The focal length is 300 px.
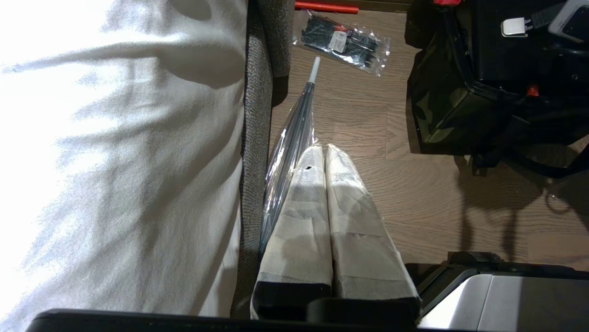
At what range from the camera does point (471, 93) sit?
0.492 metres

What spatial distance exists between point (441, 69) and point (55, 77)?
609mm

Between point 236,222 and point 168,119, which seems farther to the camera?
point 236,222

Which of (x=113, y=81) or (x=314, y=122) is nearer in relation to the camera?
(x=113, y=81)

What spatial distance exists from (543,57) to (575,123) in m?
0.141

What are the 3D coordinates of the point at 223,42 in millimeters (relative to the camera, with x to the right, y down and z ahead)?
(-55, -96, 234)

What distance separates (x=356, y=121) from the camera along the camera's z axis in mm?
681

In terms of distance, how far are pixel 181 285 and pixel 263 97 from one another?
10.40 inches

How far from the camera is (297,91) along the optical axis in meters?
0.673

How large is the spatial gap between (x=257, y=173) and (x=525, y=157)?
58.3 cm

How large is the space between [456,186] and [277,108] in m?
0.430

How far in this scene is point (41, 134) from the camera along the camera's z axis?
0.433ft

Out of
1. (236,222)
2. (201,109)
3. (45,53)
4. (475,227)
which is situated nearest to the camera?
(45,53)

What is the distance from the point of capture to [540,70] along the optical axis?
0.477 m

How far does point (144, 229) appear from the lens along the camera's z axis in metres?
0.175

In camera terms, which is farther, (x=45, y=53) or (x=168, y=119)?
(x=168, y=119)

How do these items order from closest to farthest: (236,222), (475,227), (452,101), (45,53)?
1. (45,53)
2. (236,222)
3. (452,101)
4. (475,227)

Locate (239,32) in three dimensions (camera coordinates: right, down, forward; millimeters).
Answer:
(-52, -126, 287)

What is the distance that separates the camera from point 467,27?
0.517m

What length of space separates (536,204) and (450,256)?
0.749ft

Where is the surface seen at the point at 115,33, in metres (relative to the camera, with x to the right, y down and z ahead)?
(-0.091, -0.067, 0.152)

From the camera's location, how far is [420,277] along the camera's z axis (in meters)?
0.632

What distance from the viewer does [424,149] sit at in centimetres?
67.3
